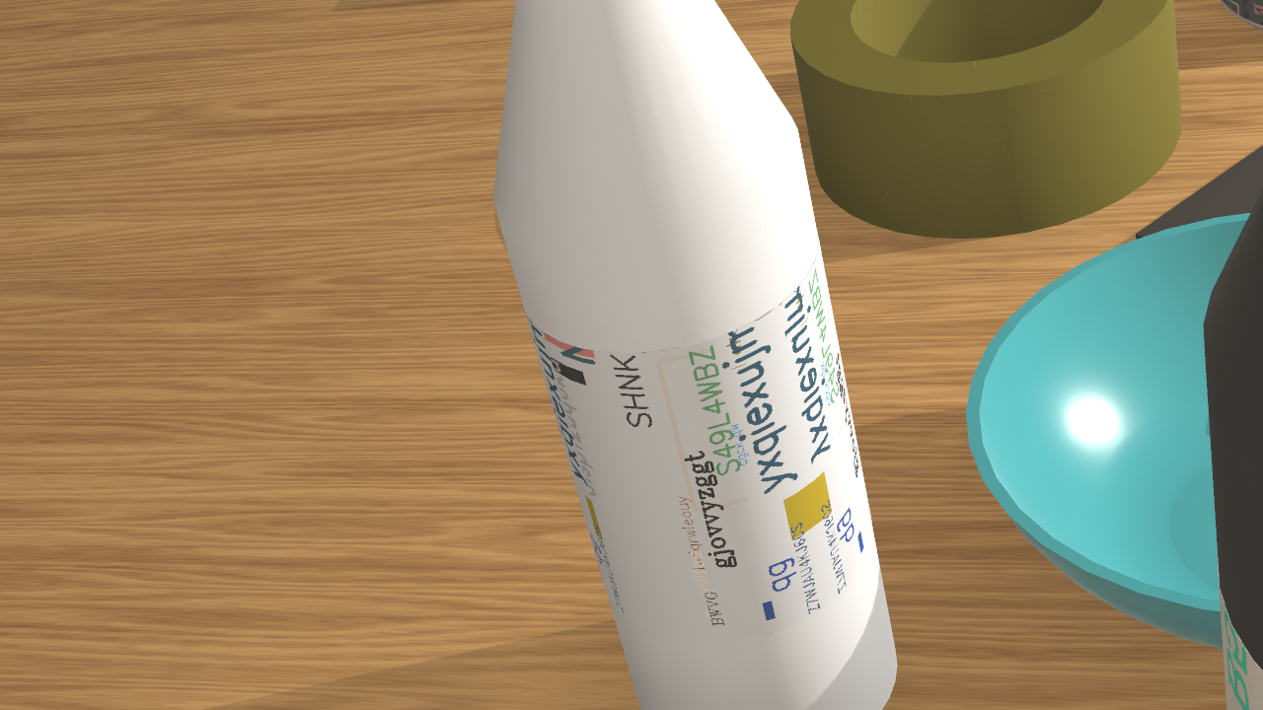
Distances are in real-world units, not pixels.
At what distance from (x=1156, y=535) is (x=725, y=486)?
128 millimetres

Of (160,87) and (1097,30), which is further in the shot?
(160,87)

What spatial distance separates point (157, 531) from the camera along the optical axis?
0.573 m

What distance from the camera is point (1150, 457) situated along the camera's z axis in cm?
50.3

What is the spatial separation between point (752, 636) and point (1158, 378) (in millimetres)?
142

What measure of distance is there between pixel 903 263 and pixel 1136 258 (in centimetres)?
10.2

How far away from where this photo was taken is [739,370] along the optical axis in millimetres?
395

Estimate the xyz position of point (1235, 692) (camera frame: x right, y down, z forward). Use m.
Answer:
(0.076, 0.042, 0.261)

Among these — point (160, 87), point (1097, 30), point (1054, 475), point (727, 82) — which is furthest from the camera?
point (160, 87)

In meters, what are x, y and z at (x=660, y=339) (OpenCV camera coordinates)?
(0.005, -0.003, 0.388)

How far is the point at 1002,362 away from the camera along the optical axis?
0.489m

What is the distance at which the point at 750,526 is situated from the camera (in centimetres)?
41.5

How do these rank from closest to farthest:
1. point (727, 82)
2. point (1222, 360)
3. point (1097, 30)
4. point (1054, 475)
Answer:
point (1222, 360) < point (727, 82) < point (1054, 475) < point (1097, 30)

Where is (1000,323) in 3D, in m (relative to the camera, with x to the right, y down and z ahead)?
(0.101, -0.008, 0.569)

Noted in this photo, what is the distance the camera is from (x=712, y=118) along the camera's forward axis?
0.375 metres

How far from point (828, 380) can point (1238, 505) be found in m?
0.179

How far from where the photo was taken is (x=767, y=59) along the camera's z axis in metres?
0.722

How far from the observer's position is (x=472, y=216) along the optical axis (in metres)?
0.677

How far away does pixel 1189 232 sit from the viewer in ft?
1.680

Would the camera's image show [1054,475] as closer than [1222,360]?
No

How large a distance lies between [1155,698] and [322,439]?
0.826ft

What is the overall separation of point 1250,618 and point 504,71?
0.541m

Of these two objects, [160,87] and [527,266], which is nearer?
[527,266]
